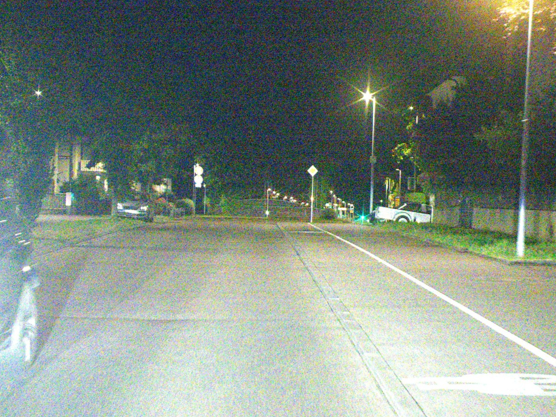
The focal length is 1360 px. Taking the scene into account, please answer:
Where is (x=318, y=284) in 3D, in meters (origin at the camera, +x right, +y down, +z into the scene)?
(0.64, 1.18, 21.02)

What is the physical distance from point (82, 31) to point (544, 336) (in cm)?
2202

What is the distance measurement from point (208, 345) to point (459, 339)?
8.14 ft

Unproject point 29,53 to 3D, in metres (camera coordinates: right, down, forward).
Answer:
(-6.11, -3.77, 33.32)

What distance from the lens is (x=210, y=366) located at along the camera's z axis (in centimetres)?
1159

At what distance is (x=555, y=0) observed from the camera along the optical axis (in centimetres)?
2861

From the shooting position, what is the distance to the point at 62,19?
3343cm

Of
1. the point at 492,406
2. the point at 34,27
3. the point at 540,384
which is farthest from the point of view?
the point at 34,27

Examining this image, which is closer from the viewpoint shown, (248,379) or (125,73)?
(248,379)

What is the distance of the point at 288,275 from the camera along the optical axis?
2343cm

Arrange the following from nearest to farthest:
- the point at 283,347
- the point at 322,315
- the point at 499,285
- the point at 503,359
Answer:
the point at 503,359 < the point at 283,347 < the point at 322,315 < the point at 499,285

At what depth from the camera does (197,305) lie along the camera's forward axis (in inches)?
685

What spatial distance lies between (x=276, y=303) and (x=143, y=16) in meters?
38.8

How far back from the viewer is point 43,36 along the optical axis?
33.0 m

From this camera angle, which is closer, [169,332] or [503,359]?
[503,359]

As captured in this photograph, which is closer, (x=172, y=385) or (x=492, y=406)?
(x=492, y=406)

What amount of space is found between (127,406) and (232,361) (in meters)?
2.35

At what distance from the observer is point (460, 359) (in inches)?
463

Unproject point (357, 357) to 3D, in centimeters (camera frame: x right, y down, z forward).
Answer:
(71, 134, 1224)

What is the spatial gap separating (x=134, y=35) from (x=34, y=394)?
149 feet

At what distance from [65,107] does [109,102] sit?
71.3 ft

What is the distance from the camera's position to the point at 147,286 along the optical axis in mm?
20391

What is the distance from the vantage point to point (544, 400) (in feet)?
31.7
